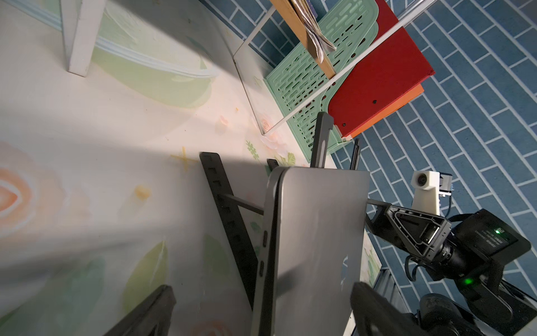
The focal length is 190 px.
Query: Which way, and how far, should the hand shift sideways to be centered on the black stand at pixel [229, 221]?
Result: 38 mm left
Query: How far ahead along the tool axis is the black stand at pixel [229, 221] from the TCP?
Result: 113 mm
